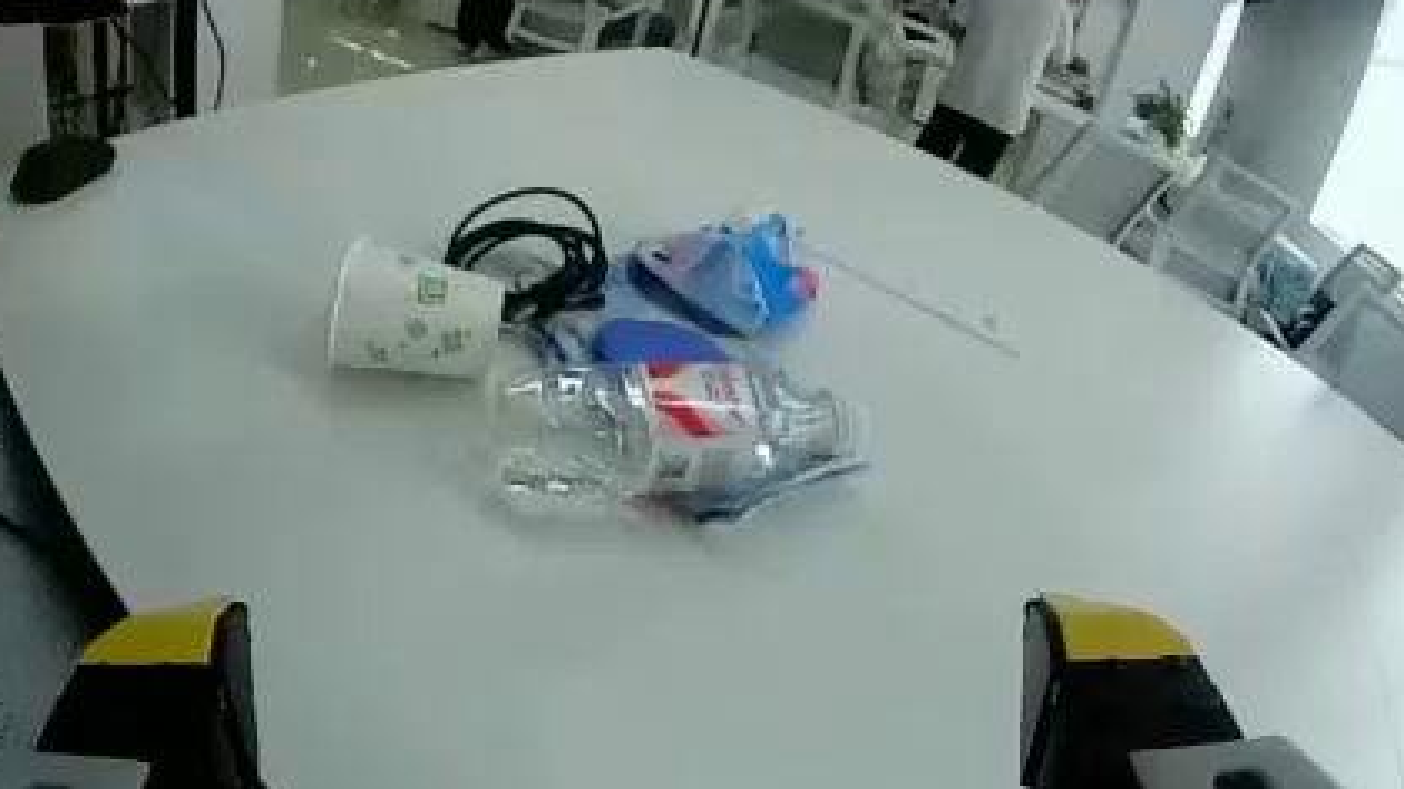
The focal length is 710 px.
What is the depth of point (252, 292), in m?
0.39
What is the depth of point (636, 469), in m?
0.31
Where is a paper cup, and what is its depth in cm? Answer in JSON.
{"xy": [416, 315], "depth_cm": 33.3}
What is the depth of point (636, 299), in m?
0.46
